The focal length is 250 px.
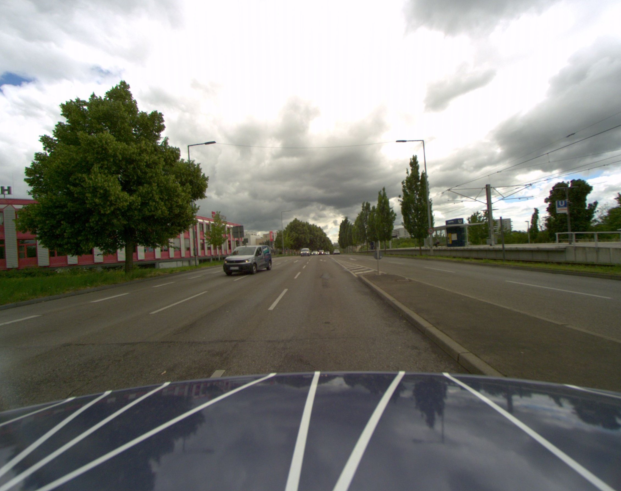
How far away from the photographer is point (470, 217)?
46.0m

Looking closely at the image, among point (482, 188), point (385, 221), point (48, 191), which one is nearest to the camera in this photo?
point (48, 191)

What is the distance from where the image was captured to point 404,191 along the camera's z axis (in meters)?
26.7

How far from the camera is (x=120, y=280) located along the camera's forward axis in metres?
14.1

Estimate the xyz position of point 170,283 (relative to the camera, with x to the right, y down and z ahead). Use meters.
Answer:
(-7.30, 2.02, 13.40)

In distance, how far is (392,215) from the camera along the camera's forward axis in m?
36.3

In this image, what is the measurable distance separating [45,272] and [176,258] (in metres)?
13.6

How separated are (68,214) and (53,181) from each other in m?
2.27

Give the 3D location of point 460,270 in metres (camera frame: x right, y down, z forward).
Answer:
(8.47, 1.39, 13.72)

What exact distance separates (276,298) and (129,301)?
5.11 meters

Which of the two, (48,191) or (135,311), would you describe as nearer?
(135,311)

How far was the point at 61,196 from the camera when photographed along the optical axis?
1490cm

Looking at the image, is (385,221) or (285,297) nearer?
(285,297)

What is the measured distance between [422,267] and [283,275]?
907 cm

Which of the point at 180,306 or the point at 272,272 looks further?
the point at 272,272

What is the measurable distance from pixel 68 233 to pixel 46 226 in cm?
117

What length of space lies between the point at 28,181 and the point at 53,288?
29.2 feet

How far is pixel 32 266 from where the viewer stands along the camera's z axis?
2685cm

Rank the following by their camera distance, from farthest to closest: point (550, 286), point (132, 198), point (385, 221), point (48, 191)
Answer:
1. point (385, 221)
2. point (48, 191)
3. point (132, 198)
4. point (550, 286)

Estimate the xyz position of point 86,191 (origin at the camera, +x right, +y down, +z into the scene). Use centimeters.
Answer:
(-1253, -302, 1453)

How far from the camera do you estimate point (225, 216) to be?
5552cm

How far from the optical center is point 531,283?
9.02 m

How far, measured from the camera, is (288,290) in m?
9.59
